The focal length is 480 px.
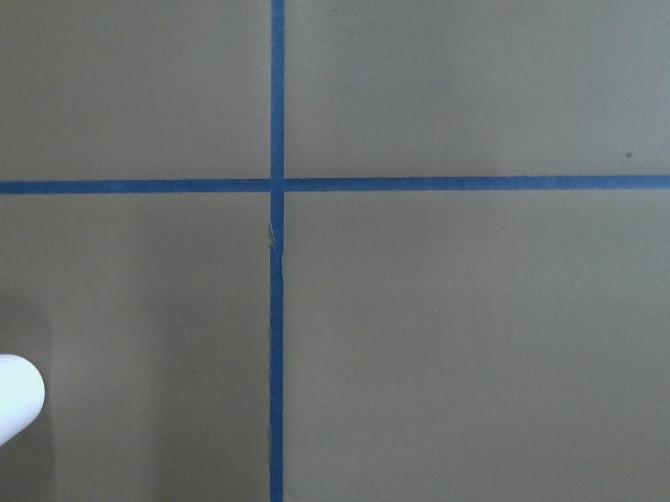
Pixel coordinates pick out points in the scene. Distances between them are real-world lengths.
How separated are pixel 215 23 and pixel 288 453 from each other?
0.325 metres

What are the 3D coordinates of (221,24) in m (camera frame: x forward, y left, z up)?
(0.365, 0.087, 0.170)

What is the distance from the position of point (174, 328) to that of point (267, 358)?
7.3cm

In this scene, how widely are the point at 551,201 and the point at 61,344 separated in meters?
0.378

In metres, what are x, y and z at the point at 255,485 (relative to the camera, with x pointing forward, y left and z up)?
(0.354, 0.059, -0.173)

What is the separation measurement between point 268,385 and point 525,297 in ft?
0.651

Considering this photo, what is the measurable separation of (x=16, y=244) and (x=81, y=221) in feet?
0.173

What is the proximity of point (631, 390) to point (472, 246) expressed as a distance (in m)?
0.155

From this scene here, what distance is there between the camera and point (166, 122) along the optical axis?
1.193 feet

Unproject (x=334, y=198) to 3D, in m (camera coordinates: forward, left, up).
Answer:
(0.359, 0.001, 0.038)

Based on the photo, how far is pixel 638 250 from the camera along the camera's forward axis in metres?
0.352

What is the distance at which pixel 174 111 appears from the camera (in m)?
0.364

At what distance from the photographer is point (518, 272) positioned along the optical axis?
35.4 centimetres

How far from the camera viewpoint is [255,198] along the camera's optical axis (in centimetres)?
36.0

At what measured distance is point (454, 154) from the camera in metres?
0.358

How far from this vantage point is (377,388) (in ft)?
1.161

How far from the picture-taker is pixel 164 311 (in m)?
0.360

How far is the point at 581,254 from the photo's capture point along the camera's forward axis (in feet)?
1.158
